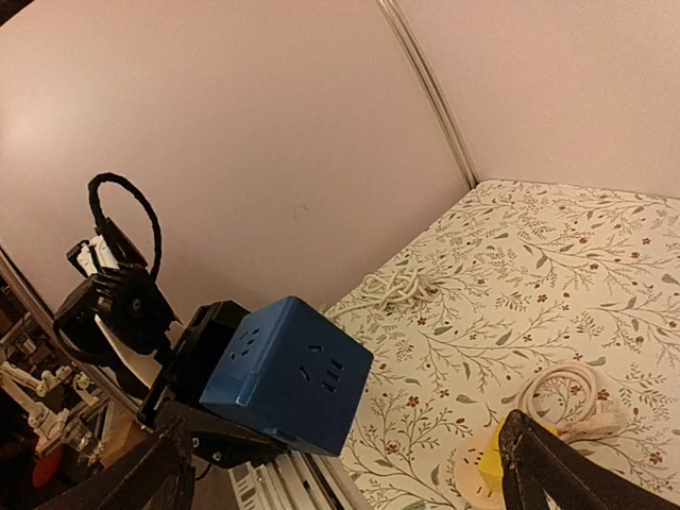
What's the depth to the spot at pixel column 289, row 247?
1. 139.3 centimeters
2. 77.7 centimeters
2

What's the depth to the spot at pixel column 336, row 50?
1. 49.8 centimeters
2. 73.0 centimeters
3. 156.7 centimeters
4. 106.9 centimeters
2

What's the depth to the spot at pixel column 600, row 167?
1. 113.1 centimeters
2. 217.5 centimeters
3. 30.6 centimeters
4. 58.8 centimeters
4

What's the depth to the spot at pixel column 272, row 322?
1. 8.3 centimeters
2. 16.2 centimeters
2

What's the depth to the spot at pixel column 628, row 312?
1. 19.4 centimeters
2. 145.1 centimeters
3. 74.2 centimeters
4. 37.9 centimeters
4

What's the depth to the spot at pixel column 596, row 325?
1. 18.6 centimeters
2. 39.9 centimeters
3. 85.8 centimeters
2

